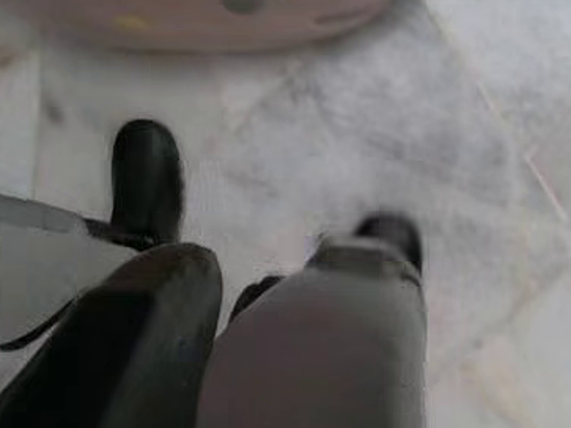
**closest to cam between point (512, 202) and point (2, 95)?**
Point (512, 202).

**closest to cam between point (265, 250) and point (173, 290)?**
Point (173, 290).

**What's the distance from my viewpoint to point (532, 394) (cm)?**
About 58.8cm.

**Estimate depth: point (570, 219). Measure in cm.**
About 56.8cm.

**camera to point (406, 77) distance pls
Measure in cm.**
About 58.5cm.

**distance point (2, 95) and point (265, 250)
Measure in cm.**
About 31.3cm.

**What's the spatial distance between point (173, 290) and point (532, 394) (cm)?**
About 58.8cm.

